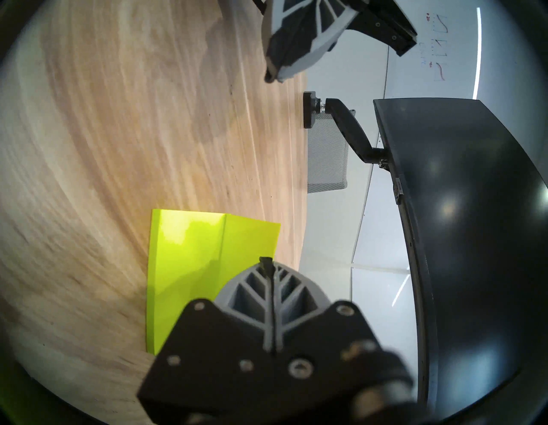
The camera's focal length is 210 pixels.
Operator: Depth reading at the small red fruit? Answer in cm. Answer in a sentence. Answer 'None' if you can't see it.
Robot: None
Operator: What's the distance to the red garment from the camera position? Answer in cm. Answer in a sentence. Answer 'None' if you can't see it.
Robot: None
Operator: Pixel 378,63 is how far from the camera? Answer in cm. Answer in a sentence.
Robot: Its depth is about 143.1 cm.
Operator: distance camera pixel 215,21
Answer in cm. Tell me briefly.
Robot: 12.6 cm, roughly.
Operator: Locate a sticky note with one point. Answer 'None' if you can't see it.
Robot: 248,241
